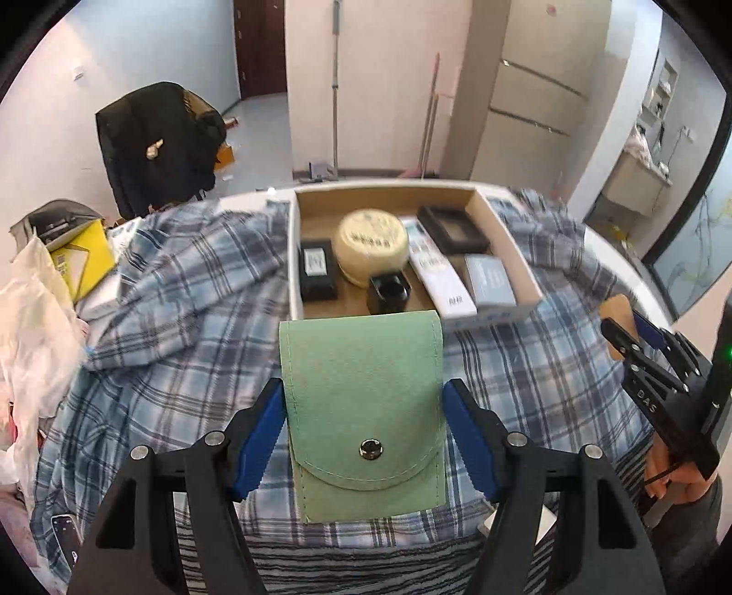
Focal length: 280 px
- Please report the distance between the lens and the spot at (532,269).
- 320 millimeters
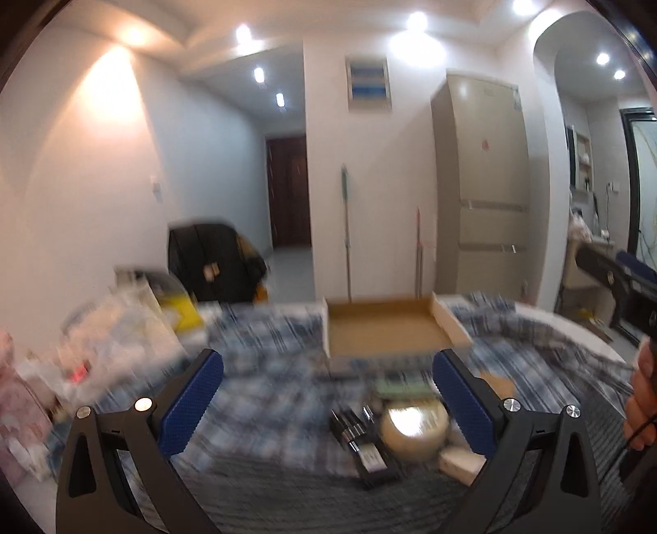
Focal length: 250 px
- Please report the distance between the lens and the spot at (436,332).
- 447 millimeters
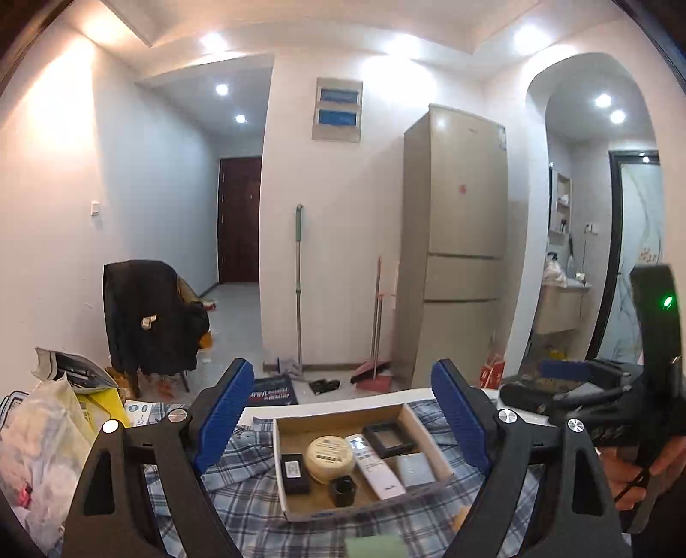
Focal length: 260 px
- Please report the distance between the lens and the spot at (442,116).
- 1086 millimeters
